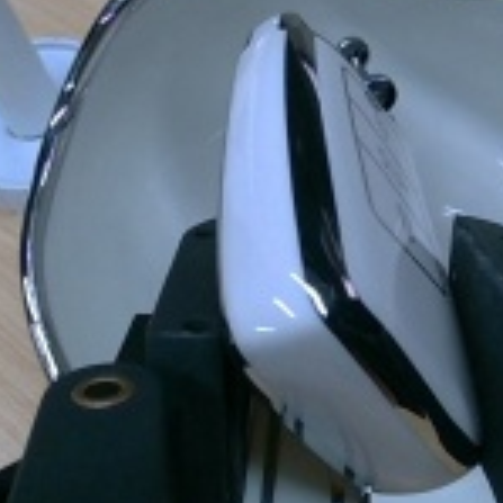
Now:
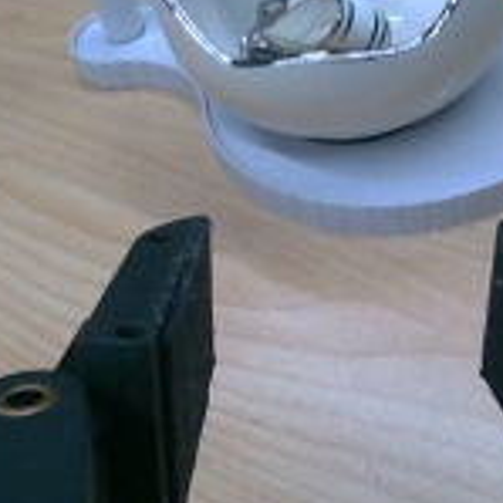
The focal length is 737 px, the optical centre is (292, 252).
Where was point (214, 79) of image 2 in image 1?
hidden
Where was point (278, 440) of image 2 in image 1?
out of view
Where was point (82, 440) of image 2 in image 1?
on the gripper
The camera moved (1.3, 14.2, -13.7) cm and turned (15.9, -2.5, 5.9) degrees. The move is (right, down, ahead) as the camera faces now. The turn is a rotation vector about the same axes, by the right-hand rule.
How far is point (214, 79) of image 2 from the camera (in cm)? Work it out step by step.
In image 1: hidden, so can't triangulate
Depth by eye ≈ 25.3 cm
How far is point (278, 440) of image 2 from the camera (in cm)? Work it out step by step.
In image 1: out of view, so can't triangulate
Depth by eye ≈ 22.7 cm
